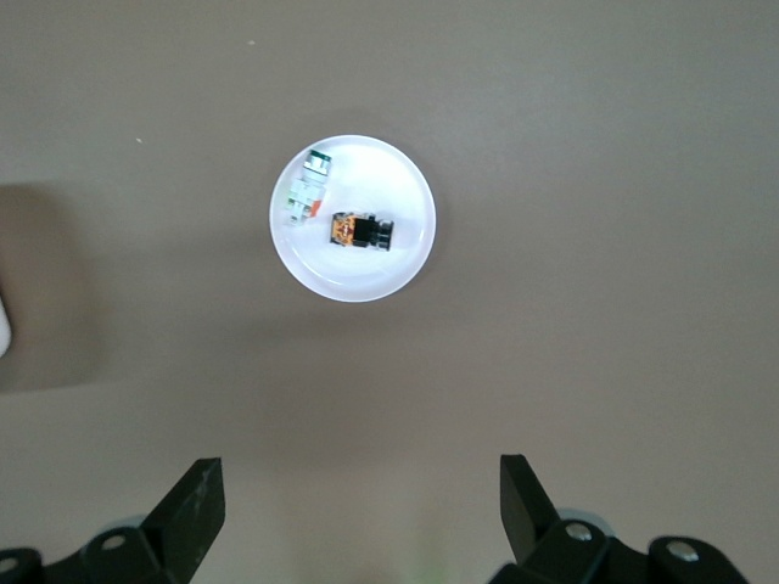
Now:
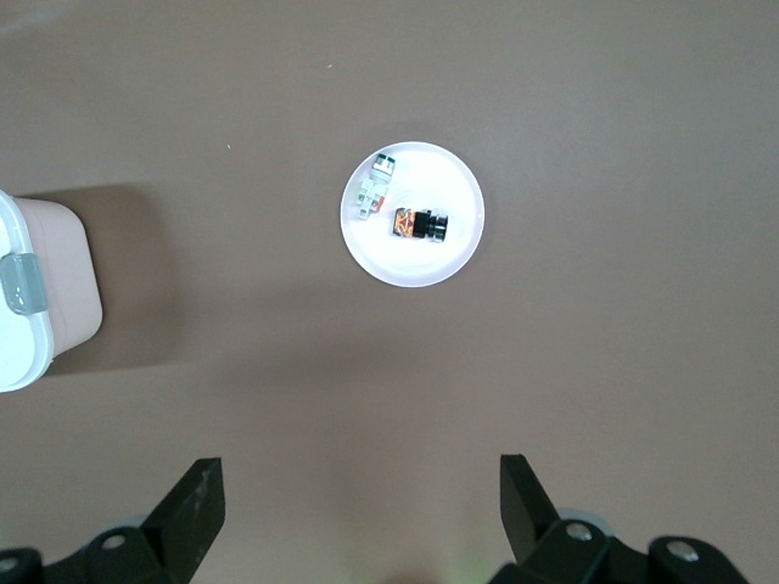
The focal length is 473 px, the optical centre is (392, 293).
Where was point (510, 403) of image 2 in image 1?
[469, 425]
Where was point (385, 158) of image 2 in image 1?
[318, 156]
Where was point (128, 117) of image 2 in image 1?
[17, 105]
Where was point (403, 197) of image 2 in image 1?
[344, 198]
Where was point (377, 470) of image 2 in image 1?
[327, 494]
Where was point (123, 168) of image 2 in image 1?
[18, 166]
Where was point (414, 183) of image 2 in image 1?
[356, 180]
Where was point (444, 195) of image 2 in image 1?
[391, 195]
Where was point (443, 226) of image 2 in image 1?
[387, 234]
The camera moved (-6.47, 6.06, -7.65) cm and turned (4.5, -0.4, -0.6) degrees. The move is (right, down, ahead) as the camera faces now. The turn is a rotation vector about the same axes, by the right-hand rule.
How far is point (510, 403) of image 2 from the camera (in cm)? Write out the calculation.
Match in image 1: (469, 425)
Lens distortion: small
Without the rotation = (469, 425) rotated by (-4.5, 0.4, 0.6) degrees = (473, 467)
Parallax in y = 467 - 403 = 64 px
Pixels from centre = 467 - 293 = 174 px
Depth = (focal length × move down - pixels from centre × move ahead) / parallax = (473 × 6.06 - 174 × (-7.65)) / 64 = (2866.38 - (-1331.1)) / 64 = 4197.48 / 64 = 65.6 cm
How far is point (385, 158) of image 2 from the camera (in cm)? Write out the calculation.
Match in image 1: (318, 156)
Lens distortion: small
Without the rotation = (318, 156) rotated by (-4.5, 0.4, 0.6) degrees = (324, 195)
Parallax in x = 324 - 385 = -61 px
Pixels from centre = 324 - 392 = -68 px
Depth = (focal length × move right - pixels from centre × move ahead) / parallax = (473 × (-6.47) - (-68) × (-7.65)) / (-61) = (-3060.31 - 520.2) / (-61) = -3580.51 / (-61) = 58.7 cm
